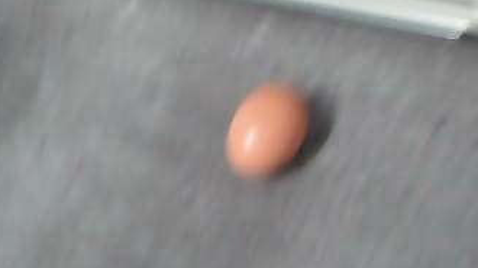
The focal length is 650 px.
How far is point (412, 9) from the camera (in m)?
0.379
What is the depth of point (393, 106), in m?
0.388
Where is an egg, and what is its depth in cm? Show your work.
Position in the image: (270, 126)
Edges: (245, 176), (290, 85)
Size in pixels = sqrt((290 - 245)^2 + (176 - 85)^2) = 102 px
Physical size ≈ 6.1 cm
Distance = focal length * physical size / size in pixels = 650 * 6.1 / 102 = 38.9 cm
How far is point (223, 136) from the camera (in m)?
0.423
